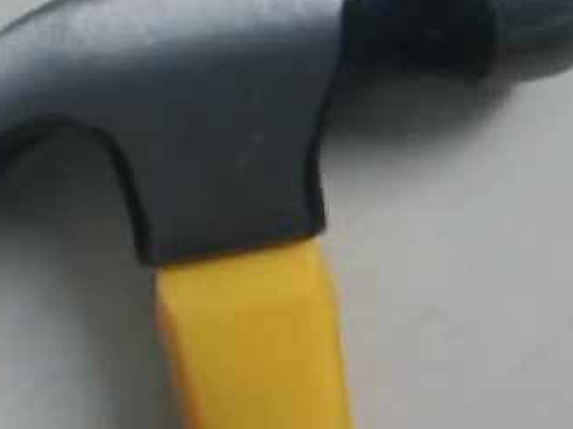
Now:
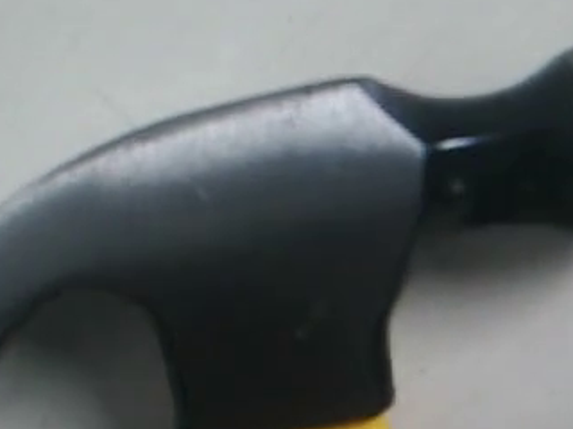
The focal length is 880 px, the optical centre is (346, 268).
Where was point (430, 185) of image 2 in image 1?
[348, 28]
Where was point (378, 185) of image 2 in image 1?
[304, 24]
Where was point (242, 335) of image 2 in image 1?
[191, 161]
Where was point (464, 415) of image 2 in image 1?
[388, 264]
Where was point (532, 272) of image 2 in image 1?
[442, 134]
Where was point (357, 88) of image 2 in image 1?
out of view
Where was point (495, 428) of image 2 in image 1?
[414, 274]
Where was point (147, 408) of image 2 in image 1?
[107, 265]
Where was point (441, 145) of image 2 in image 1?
out of view
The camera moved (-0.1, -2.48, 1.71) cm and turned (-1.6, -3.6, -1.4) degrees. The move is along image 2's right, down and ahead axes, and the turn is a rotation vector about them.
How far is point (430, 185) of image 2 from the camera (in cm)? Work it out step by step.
Same point in image 1: (348, 28)
Lens distortion: small
Without the rotation = (348, 28) rotated by (1.6, 3.6, 1.4) degrees = (410, 2)
Disparity in y = 2 − 185 = -183 px
Pixels from centre = 2 − 268 = -266 px
Depth = (focal length × move down − pixels from centre × move ahead) ÷ disparity = (880 × (-2.48) − (-266) × 1.71) ÷ (-183) = (-2182.4 − (-454.86)) ÷ (-183) = -1727.54 ÷ (-183) = 9.4 cm
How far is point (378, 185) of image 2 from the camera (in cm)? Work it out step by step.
Same point in image 1: (304, 24)
Lens distortion: small
Without the rotation = (304, 24) rotated by (1.6, 3.6, 1.4) degrees = (366, -3)
Disparity in y = -3 − 185 = -188 px
Pixels from centre = -3 − 268 = -271 px
Depth = (focal length × move down − pixels from centre × move ahead) ÷ disparity = (880 × (-2.48) − (-271) × 1.71) ÷ (-188) = (-2182.4 − (-463.41)) ÷ (-188) = -1718.99 ÷ (-188) = 9.1 cm
